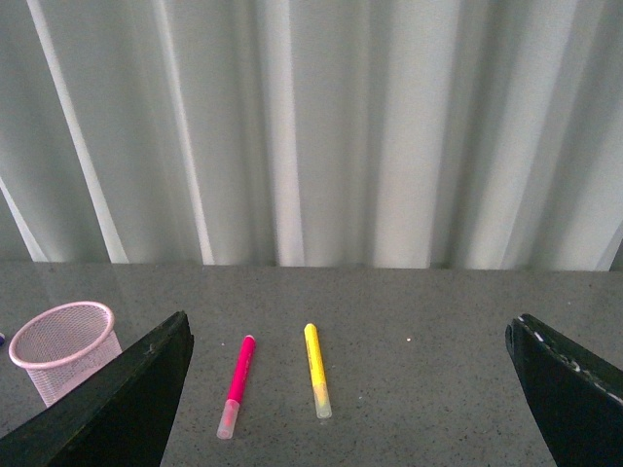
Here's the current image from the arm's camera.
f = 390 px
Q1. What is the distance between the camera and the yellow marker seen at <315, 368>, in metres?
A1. 0.445m or so.

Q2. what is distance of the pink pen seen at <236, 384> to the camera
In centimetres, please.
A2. Roughly 42.8cm from the viewpoint.

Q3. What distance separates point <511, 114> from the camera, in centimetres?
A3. 51.8cm.

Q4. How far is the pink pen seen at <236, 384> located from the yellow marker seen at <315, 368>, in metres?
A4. Estimated: 0.091m.

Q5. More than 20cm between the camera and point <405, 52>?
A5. Yes

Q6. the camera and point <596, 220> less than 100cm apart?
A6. Yes

